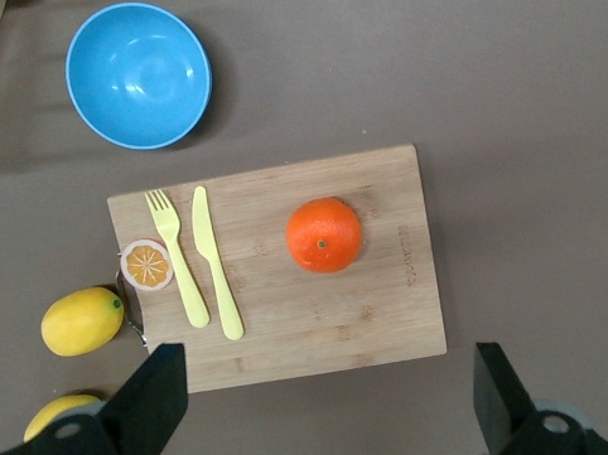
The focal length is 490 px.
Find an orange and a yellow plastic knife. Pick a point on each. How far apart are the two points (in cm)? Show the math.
Orange: at (323, 230), depth ≈ 47.1 cm
Yellow plastic knife: at (202, 223), depth ≈ 51.8 cm
Offset in the image plane ≈ 13.2 cm
Depth offset = 51.8 - 47.1 = 4.7 cm
Distance = √(offset in the image plane² + depth offset²) = √(13.2² + 4.7²) = 14.0 cm
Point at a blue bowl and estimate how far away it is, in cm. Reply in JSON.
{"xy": [138, 66], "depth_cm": 49.5}
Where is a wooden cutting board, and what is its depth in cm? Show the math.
Location: (371, 314)
Opposite edges: (137, 295), (430, 248)
Span in pixels = √((430 - 137)² + (295 - 248)²) = 297 px
Real span ≈ 32.7 cm
Depth = focal length · real span / span in pixels = 490 · 32.7 / 297 = 53.9 cm
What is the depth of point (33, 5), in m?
0.500
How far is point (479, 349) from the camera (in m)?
0.142
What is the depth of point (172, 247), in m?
0.523
